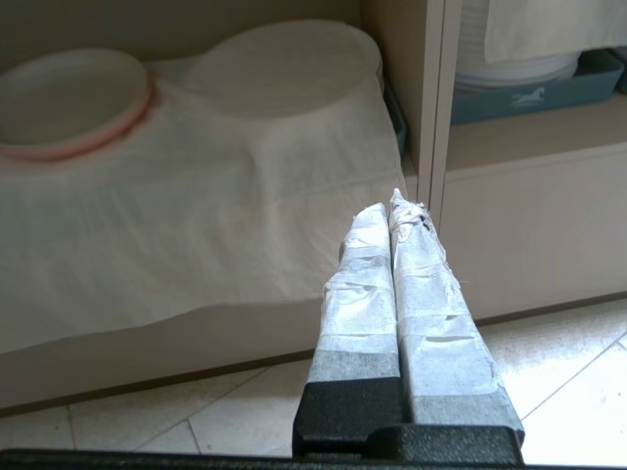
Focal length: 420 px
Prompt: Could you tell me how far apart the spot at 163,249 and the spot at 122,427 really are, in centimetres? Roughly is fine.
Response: 43

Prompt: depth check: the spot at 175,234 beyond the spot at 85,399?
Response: No

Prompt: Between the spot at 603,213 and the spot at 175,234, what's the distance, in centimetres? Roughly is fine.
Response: 56

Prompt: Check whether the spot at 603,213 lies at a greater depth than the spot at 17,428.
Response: No

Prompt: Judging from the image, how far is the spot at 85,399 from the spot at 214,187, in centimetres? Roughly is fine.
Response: 54

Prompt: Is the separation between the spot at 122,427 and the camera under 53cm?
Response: No

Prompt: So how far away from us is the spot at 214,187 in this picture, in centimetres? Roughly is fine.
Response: 47

